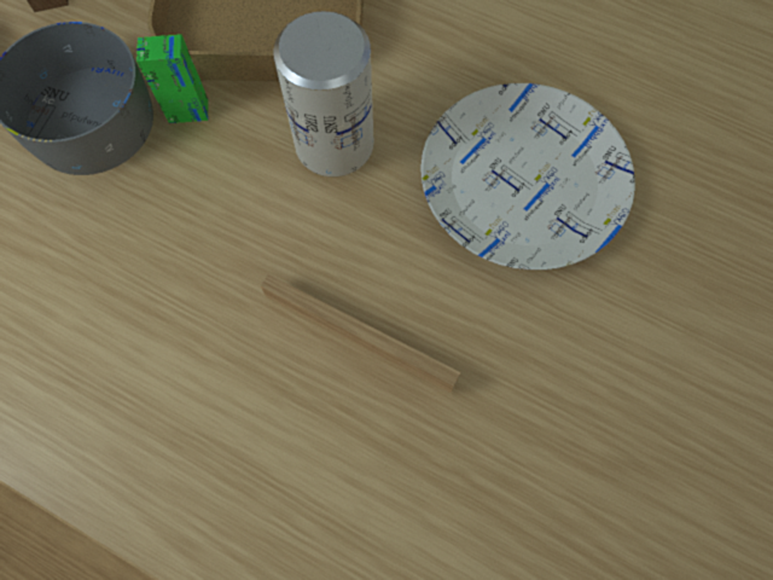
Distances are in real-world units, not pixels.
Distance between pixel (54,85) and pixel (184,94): 134 millimetres
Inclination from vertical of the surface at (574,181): 90 deg
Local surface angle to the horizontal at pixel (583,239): 25 deg
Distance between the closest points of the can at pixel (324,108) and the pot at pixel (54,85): 121 millimetres
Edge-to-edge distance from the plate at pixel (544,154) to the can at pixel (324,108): 42 millimetres
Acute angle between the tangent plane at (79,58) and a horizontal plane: 84 deg
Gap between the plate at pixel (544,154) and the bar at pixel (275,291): 91 millimetres
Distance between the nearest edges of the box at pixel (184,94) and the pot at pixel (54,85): 10 millimetres
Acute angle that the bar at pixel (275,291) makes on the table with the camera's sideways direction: 28 deg
